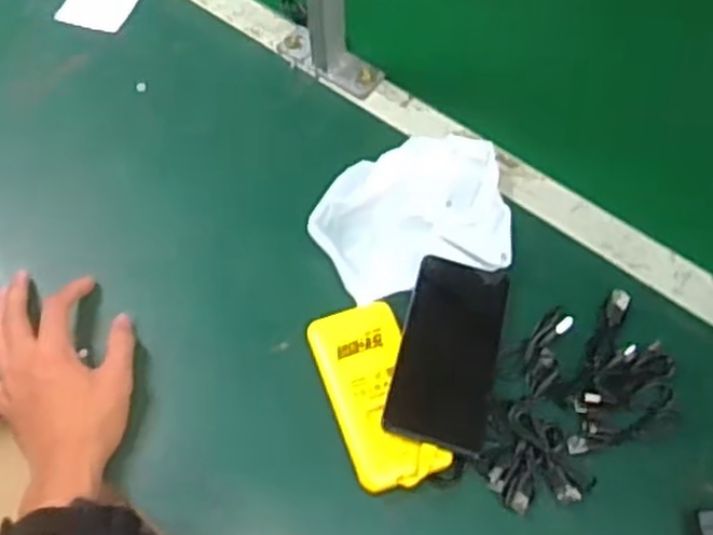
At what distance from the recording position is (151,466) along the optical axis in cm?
58.2

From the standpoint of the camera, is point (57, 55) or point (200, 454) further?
point (57, 55)

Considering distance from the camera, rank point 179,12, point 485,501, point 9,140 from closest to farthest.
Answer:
point 485,501 < point 9,140 < point 179,12

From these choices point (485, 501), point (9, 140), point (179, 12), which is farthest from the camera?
point (179, 12)

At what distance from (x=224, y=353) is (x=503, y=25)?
704 millimetres

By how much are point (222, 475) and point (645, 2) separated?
0.741 meters

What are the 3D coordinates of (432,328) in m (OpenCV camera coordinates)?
(0.058, 0.047, 0.618)

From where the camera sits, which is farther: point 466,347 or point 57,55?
point 57,55

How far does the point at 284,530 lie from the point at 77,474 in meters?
0.148

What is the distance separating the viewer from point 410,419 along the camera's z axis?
0.582 m

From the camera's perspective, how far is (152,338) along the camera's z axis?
62.8 centimetres

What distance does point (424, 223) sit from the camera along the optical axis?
663 mm

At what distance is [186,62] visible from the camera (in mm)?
766

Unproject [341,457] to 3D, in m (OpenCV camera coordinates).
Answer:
(-0.011, 0.137, 0.575)

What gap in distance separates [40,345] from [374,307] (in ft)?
0.825

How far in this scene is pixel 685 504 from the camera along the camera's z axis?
21.48 inches

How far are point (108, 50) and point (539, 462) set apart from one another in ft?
1.792

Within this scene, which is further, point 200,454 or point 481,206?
point 481,206

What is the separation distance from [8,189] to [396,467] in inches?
16.32

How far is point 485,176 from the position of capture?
679mm

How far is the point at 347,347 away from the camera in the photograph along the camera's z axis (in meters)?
0.608

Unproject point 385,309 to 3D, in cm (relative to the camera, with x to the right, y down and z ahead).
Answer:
(2.3, 3.2, 62.5)

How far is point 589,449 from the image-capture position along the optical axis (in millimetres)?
576
